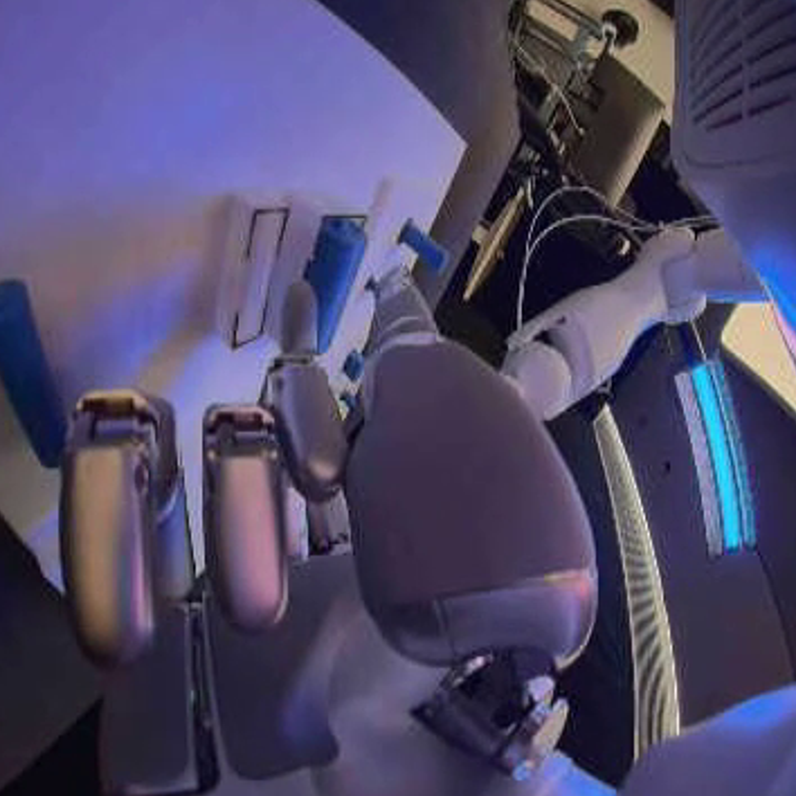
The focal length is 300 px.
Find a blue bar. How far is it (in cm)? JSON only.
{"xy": [333, 275], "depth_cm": 14.2}
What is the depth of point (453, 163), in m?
0.271
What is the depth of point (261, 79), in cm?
8.1
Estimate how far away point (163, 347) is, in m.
0.108
